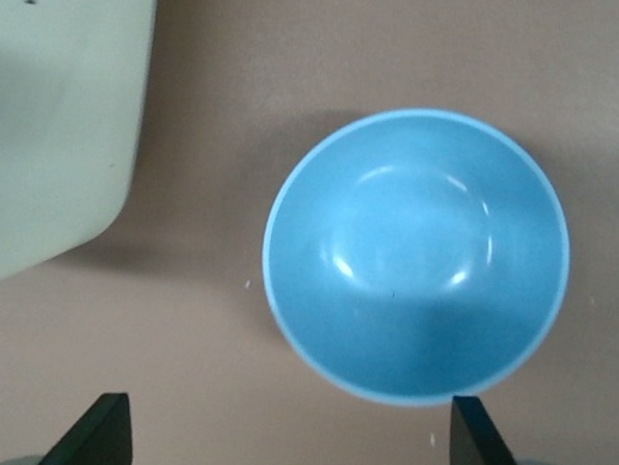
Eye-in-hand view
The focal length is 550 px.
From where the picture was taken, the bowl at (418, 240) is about 282 millimetres away.
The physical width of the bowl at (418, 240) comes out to 136 millimetres.
